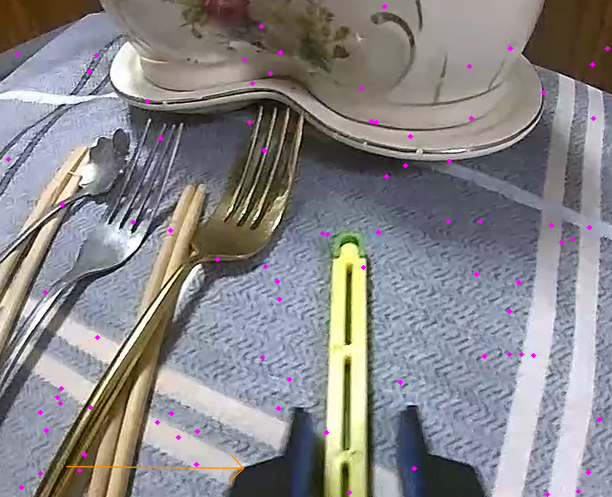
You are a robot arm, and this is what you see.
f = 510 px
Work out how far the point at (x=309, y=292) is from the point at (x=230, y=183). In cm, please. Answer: 5.7
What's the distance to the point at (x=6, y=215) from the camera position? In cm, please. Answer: 19.3
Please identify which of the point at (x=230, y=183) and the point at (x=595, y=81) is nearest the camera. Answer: point at (x=230, y=183)
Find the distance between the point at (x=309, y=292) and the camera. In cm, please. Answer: 15.4
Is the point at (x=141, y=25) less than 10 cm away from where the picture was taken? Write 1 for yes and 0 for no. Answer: 0
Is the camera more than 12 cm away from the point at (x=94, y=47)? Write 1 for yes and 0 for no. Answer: 1
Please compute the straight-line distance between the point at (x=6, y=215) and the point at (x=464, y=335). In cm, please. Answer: 18.9
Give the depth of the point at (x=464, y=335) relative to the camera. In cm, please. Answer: 14.0
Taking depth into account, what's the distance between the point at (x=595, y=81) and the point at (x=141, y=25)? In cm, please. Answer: 41.0
